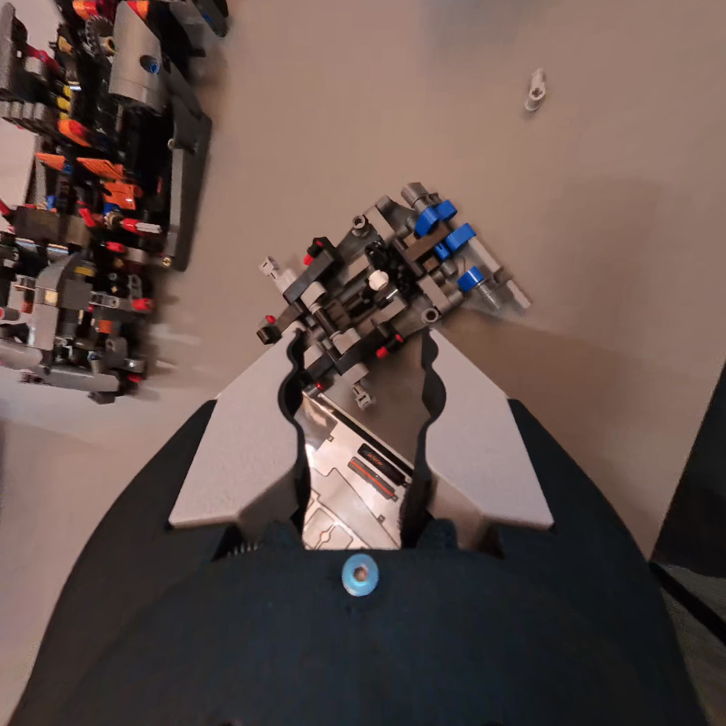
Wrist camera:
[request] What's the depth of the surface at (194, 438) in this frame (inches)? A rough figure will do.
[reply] Approx. 3 in
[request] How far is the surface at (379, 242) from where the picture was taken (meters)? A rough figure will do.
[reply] Approx. 0.17 m
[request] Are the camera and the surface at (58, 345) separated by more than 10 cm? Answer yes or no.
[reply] Yes
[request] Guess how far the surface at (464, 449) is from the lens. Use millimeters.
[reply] Approx. 75 mm
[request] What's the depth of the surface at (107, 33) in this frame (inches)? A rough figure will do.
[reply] Approx. 8 in
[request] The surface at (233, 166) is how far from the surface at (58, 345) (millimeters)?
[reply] Approx. 165 mm
